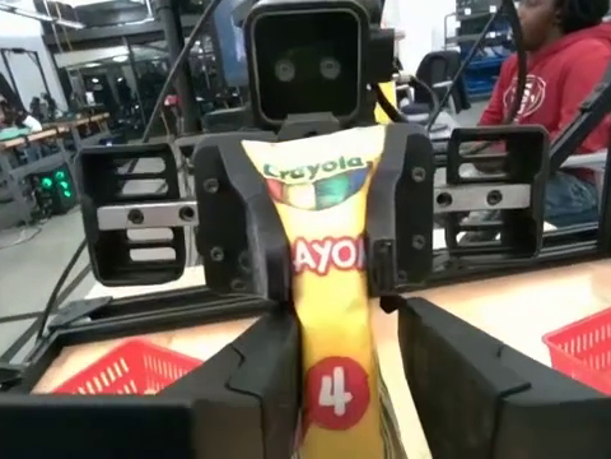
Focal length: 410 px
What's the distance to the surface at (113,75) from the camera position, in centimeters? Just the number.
433.6

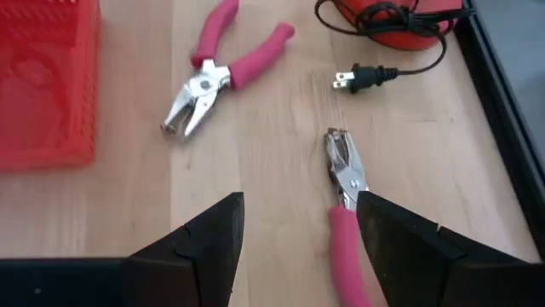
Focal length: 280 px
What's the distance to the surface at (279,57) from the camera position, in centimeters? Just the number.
23.9

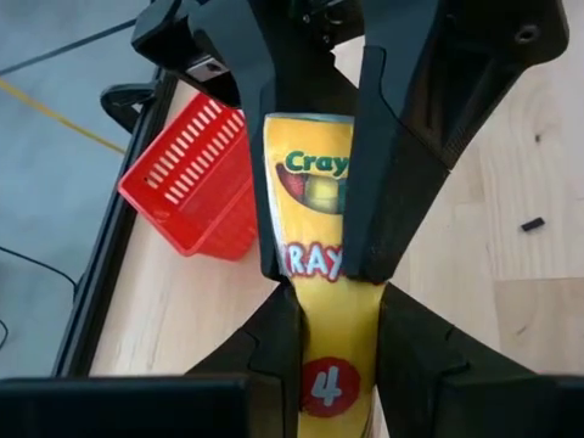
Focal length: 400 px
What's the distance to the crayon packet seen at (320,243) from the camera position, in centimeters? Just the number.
8.7

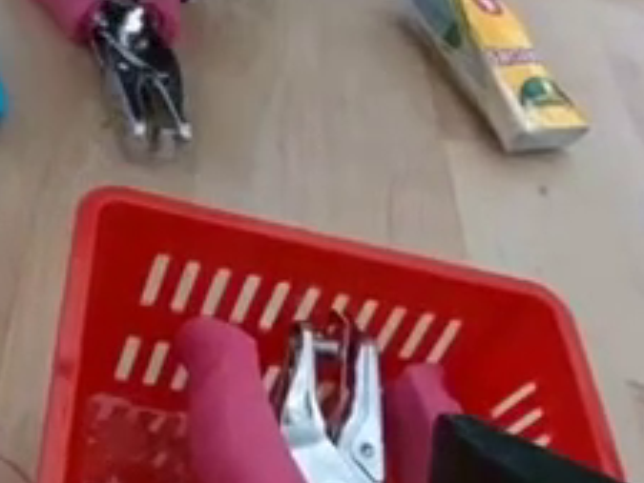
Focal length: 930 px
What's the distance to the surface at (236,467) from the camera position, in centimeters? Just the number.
17.1

